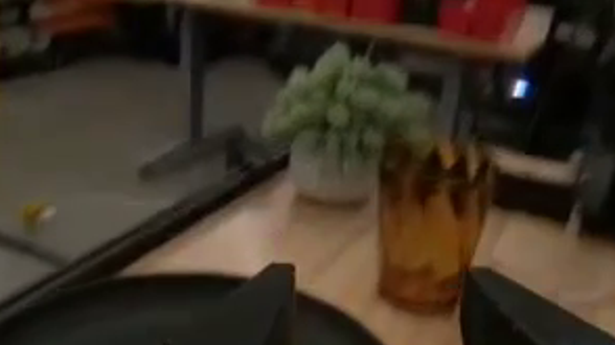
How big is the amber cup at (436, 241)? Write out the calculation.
Physical size ≈ 12.4 cm
Edge pixels: (436, 145), (436, 312)
Size in the image = 312 − 145 = 167 px
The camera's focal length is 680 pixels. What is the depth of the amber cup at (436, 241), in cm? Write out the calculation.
Depth = focal length × physical size ÷ size in the image = 680 × 12.4 ÷ 167 = 50.5 cm
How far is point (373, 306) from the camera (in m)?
0.506
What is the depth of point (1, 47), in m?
4.468
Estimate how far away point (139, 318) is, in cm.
43.7
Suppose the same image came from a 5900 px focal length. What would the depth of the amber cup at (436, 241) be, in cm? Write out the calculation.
Depth = focal length × physical size ÷ size in the image = 5900 × 12.4 ÷ 167 = 438.1 cm
